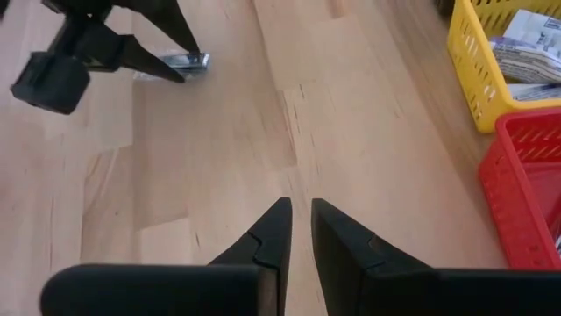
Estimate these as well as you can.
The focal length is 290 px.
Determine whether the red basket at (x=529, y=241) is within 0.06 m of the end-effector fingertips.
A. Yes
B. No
B
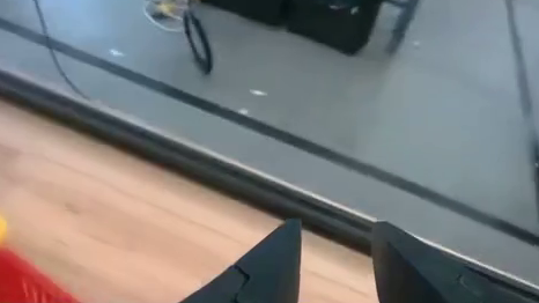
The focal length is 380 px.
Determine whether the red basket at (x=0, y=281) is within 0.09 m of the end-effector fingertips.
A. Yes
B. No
B
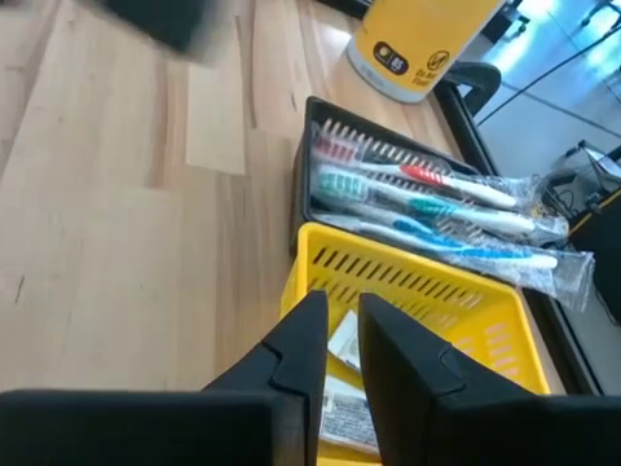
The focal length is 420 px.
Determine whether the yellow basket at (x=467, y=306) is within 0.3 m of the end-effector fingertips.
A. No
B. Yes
B
